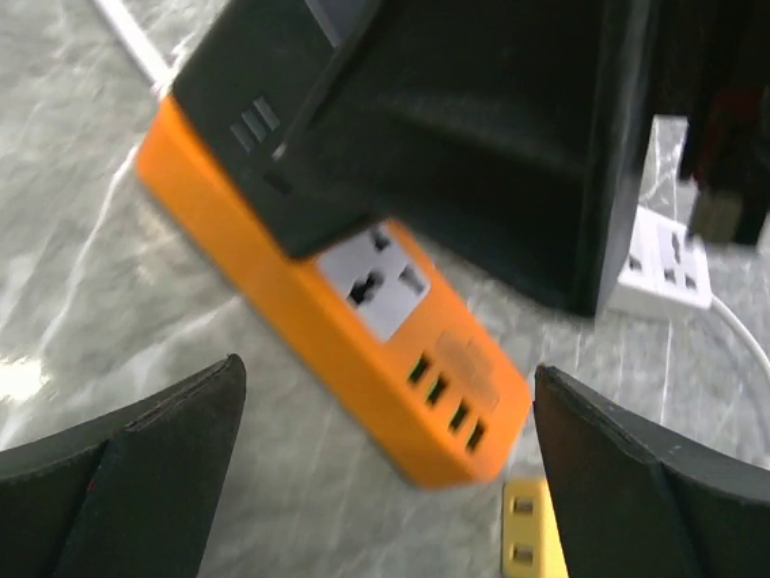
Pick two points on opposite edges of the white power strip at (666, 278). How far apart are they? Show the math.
Physical size ≈ 5.4 cm
Edges: (654, 318), (684, 226)
Size in the image = √((684 − 654)² + (318 − 226)²) = 97 px
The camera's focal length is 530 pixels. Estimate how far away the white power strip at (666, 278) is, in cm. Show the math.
Depth = focal length × physical size ÷ size in the image = 530 × 5.4 ÷ 97 = 29.5 cm
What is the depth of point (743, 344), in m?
0.37
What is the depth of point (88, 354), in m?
0.16
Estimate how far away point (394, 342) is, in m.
0.17
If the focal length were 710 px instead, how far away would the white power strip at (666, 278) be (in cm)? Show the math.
Depth = focal length × physical size ÷ size in the image = 710 × 5.4 ÷ 97 = 39.5 cm
